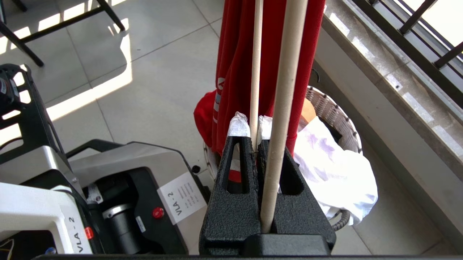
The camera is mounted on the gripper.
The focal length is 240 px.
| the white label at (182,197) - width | 3.8 inches |
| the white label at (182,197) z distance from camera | 24.2 inches |
